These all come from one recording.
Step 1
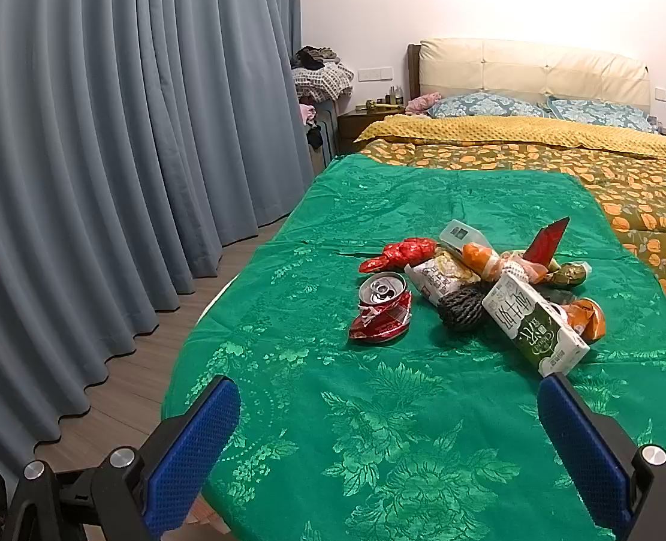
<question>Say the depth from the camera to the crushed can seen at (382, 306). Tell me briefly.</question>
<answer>Roughly 39cm.</answer>
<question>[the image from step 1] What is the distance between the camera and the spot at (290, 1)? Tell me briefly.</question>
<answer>Maybe 225cm.</answer>
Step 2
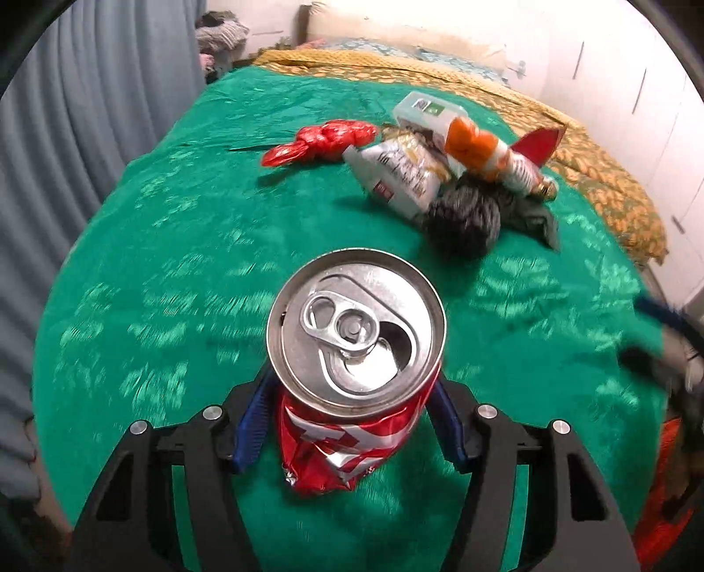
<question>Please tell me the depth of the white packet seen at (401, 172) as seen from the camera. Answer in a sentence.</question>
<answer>I'd say 18cm.</answer>
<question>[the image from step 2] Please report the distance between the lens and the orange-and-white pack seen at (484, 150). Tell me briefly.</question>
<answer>15cm or so.</answer>
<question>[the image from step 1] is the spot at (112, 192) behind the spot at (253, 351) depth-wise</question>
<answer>yes</answer>
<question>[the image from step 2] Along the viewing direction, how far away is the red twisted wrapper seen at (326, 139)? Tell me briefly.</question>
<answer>Looks like 23cm.</answer>
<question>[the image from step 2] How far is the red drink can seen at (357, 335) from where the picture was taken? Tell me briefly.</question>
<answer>Approximately 8cm.</answer>
